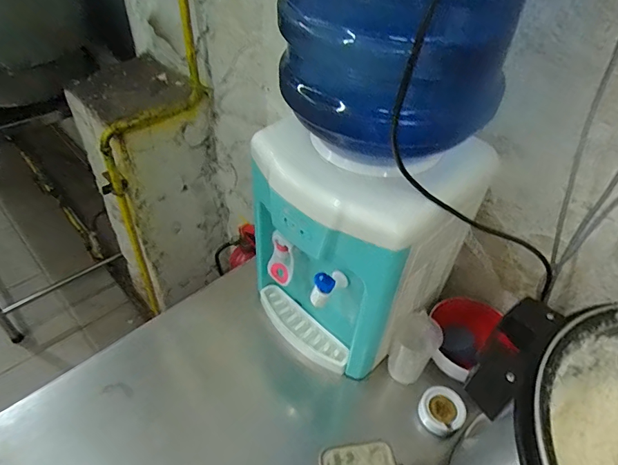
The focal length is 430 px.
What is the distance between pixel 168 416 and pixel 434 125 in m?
0.58

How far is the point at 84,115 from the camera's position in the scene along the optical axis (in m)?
1.13

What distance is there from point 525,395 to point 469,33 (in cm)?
35.0

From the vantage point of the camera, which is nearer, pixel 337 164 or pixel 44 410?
pixel 337 164

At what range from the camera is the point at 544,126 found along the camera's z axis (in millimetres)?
562

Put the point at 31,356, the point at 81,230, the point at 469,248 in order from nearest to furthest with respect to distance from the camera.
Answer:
1. the point at 469,248
2. the point at 31,356
3. the point at 81,230

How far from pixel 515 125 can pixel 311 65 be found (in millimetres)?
304

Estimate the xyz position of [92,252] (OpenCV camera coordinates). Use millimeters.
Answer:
(-925, 86, 1809)

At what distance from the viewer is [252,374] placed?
71.7 centimetres

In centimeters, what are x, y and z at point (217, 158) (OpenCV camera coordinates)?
(-27.6, -22.1, 127.5)

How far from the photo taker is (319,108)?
1.643 feet

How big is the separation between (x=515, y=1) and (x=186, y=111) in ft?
2.95

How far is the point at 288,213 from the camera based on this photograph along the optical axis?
0.57 m

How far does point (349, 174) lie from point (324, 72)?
0.17 meters

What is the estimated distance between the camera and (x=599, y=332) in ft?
1.50

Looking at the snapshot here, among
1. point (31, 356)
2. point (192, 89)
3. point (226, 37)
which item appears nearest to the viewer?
point (226, 37)

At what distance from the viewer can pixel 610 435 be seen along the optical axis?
51.6 cm

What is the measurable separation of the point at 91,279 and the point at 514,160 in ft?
5.58

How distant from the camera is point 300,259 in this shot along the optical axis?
0.70 metres

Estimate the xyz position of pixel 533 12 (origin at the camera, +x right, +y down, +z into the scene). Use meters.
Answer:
(0.267, -0.261, 0.508)

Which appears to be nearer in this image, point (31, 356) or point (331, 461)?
point (331, 461)

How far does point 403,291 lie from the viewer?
0.62m
